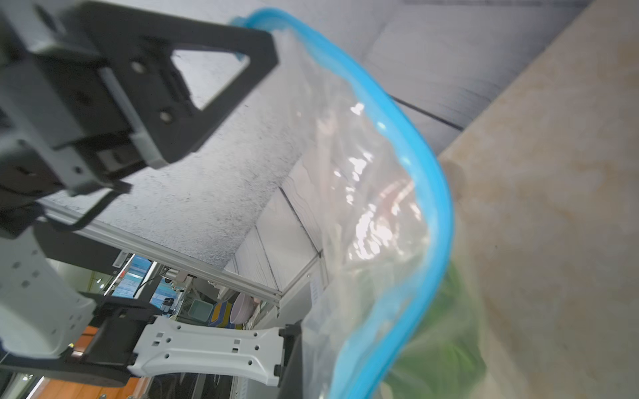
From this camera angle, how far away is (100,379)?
23.2 centimetres

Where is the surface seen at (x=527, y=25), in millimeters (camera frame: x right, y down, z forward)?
(340, -280, 359)

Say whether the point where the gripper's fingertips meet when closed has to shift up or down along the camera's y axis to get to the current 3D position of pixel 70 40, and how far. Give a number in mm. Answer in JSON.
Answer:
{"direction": "up", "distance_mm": 107}

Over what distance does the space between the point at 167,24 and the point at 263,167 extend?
424 mm

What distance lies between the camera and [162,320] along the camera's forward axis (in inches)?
11.17

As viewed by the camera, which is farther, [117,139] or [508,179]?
[508,179]

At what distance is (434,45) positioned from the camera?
383 mm

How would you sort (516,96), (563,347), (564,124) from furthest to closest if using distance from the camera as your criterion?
(516,96) → (564,124) → (563,347)

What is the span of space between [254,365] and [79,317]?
0.206 metres

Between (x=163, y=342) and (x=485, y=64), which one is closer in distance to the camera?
(x=163, y=342)

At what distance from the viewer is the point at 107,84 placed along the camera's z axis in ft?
0.296

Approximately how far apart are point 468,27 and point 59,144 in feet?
1.701

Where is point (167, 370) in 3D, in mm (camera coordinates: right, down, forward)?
(-168, 168, 253)

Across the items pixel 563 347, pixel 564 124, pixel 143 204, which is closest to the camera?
pixel 563 347

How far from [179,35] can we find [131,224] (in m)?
0.602

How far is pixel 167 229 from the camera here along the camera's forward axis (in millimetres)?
560

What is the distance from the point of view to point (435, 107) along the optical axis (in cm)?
42.8

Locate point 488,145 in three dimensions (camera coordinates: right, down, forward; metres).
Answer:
(0.283, -0.101, 0.363)

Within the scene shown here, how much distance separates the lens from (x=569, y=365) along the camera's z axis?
0.206 meters

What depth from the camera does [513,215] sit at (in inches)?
11.53

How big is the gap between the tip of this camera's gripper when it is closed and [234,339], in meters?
0.248

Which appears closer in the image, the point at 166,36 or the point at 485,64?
the point at 166,36

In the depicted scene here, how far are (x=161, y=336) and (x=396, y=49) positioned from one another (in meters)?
0.534

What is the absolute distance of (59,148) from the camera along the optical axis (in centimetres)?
8.1

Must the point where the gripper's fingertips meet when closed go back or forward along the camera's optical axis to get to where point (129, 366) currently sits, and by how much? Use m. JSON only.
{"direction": "forward", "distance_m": 0.147}

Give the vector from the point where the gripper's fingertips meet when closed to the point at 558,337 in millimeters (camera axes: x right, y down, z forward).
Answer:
(239, 65, 124)

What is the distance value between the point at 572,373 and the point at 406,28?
1.523 ft
